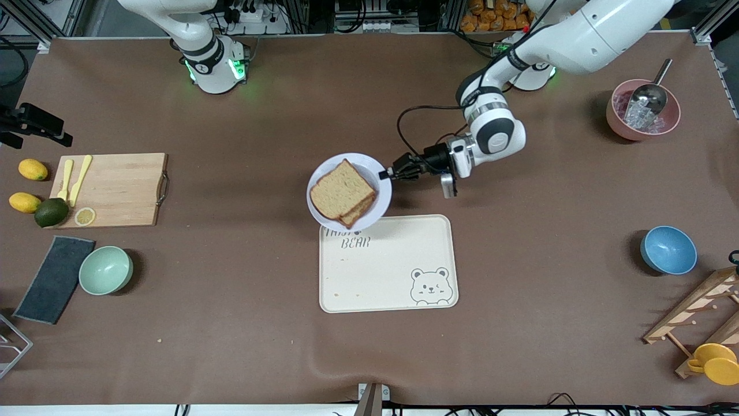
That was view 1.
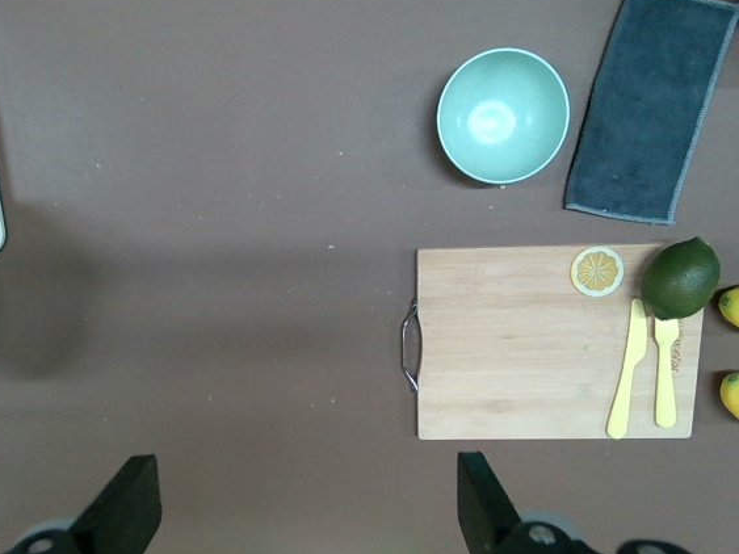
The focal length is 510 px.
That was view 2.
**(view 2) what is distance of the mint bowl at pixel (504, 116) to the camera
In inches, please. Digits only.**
21.9

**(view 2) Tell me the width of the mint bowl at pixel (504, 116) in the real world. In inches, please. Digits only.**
5.4

